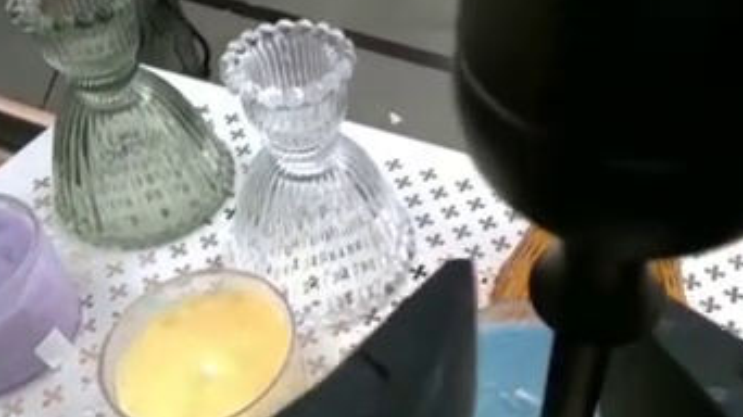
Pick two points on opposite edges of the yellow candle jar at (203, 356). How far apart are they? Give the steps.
Actual span ≈ 5.1 cm
Opposite edges: (100, 379), (293, 337)
Span in pixels = √((293 − 100)² + (379 − 337)²) = 198 px
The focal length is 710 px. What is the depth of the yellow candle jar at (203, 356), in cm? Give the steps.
Distance from the camera = focal length × actual span ÷ span in pixels = 710 × 5.1 ÷ 198 = 18.3 cm
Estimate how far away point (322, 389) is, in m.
0.066
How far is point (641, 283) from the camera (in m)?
0.075
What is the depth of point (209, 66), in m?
2.003
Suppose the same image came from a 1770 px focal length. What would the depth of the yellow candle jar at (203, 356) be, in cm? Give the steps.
Distance from the camera = focal length × actual span ÷ span in pixels = 1770 × 5.1 ÷ 198 = 45.6 cm
